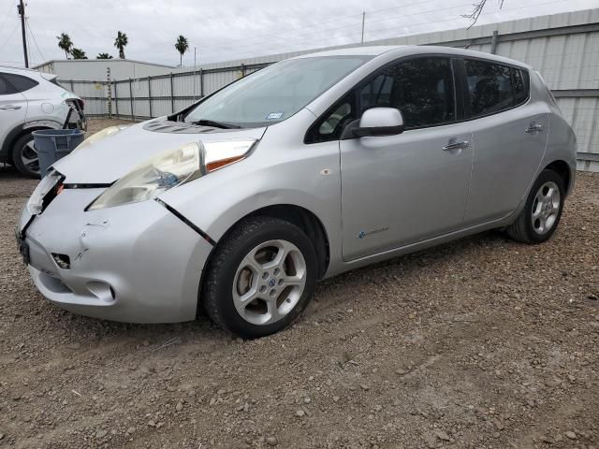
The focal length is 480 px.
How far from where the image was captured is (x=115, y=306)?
7.47ft

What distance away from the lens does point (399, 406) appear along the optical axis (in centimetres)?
215

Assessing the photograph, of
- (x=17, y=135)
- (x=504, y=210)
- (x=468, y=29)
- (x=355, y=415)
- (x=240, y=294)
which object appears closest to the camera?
(x=355, y=415)

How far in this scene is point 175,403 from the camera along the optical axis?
215 centimetres

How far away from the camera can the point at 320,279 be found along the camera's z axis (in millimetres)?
2908

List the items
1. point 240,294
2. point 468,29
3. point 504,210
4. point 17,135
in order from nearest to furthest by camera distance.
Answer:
point 240,294 < point 504,210 < point 17,135 < point 468,29

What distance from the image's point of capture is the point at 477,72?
357cm

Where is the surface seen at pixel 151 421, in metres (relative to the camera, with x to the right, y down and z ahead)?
(-0.63, 0.83, 2.04)

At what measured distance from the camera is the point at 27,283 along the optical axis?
3.34 m

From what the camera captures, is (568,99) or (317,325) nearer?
(317,325)

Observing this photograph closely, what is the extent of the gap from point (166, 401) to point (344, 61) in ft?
7.37

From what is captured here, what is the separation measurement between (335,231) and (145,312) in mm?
1129

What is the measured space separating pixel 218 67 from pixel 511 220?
13844mm

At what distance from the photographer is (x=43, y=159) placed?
5883 millimetres

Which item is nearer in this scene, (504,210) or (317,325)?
(317,325)

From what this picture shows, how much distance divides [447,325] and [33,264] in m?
2.34

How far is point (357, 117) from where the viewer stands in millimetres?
2877

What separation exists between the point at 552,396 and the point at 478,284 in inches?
50.6

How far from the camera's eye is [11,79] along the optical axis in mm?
7109

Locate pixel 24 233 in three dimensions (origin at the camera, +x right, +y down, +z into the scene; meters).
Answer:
(-1.47, 0.05, 2.57)

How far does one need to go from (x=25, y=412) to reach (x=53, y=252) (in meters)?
0.72

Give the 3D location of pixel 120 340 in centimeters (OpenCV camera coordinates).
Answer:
(-98, 64, 263)

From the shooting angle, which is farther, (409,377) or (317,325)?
(317,325)
